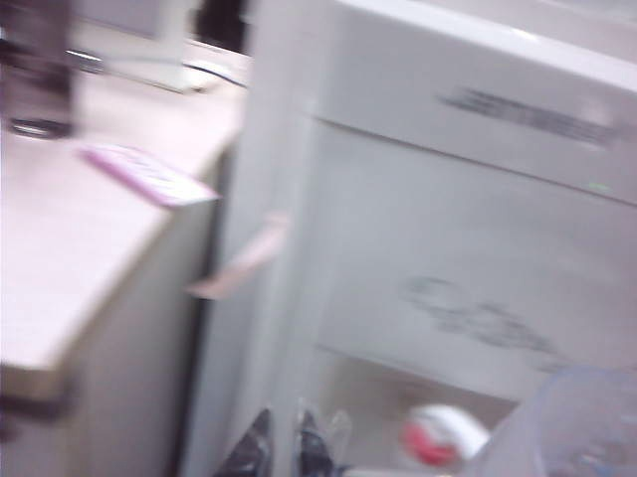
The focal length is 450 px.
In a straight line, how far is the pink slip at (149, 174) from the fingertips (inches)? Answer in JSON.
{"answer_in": 15.9}
